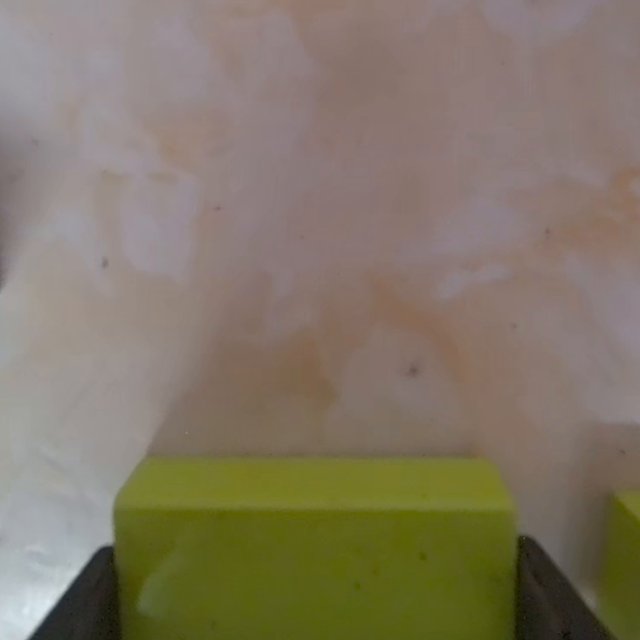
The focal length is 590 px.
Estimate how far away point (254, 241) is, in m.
0.098
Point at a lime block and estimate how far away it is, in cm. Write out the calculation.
Location: (314, 582)
Endpoints: (119, 578), (514, 579)
Size in the image = sqrt((514 - 119)^2 + (579 - 578)^2) = 395 px
Physical size ≈ 5.9 cm
Depth = focal length * physical size / size in the image = 590 * 5.9 / 395 = 8.8 cm
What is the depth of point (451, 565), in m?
0.087
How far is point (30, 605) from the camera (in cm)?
10.5
